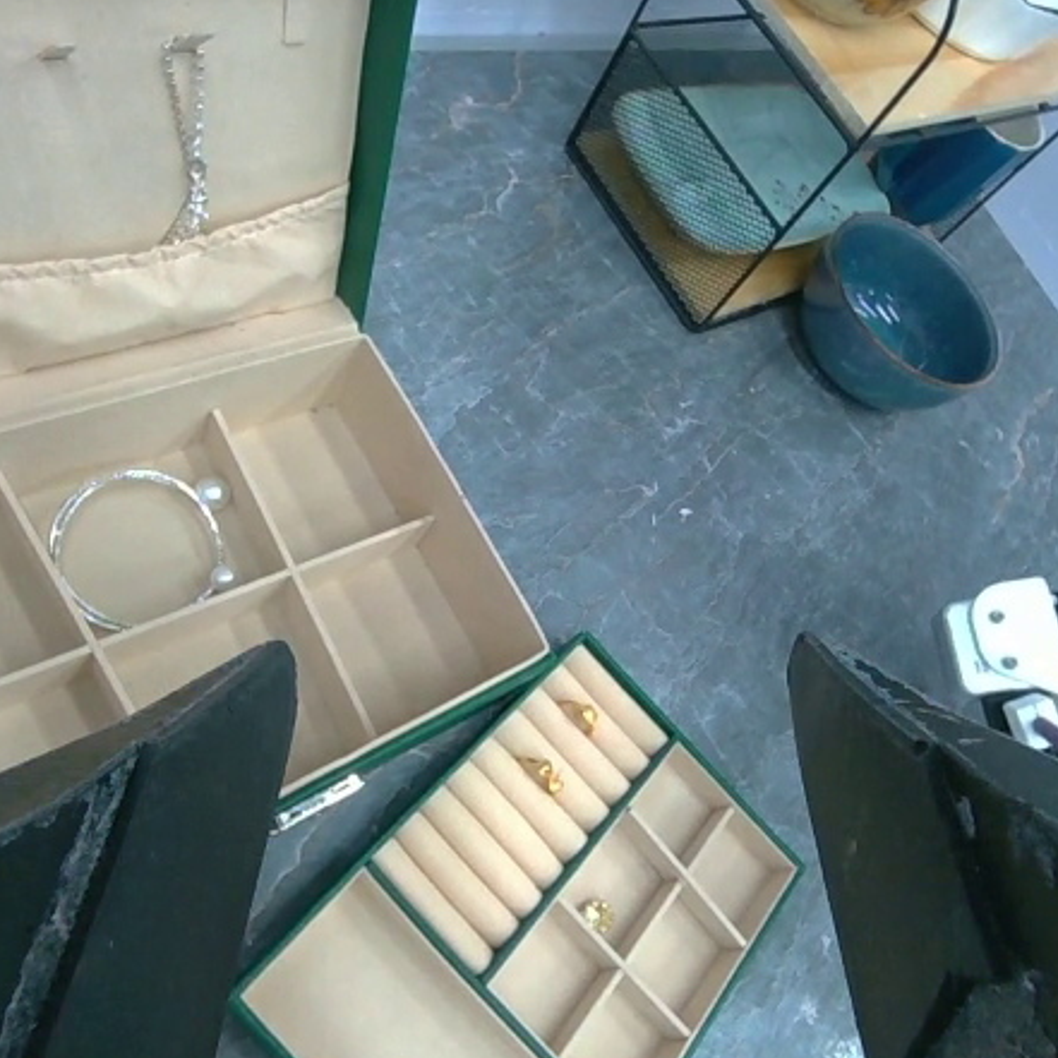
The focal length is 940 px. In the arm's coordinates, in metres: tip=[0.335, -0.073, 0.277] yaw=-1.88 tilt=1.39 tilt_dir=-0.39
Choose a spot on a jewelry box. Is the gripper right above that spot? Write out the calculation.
Jewelry box: at (531, 951)
Going straight down, the gripper lands at: (287, 891)
Offset right in the picture: about 0.102 m
Offset up in the picture: about -0.019 m
Picture right, in the arm's axes = (cos(yaw), sin(yaw)) = (cos(-1.88), sin(-1.88)) = (-0.304, -0.953)
Picture up, in the arm's axes = (-sin(yaw), cos(yaw)) = (0.953, -0.304)
Move = offset right * picture right + offset up * picture up = 0.102 * (-0.304, -0.953) + (-0.019) * (0.953, -0.304) = (-0.049, -0.091) m
Goal = tip + move = (0.335, -0.073) + (-0.049, -0.091) = (0.286, -0.164) m
Distance to move = sqrt((-0.049)^2 + (-0.091)^2) = 0.103 m
Lined up (within 0.02 m)? 0.103 >= 0.02, so no
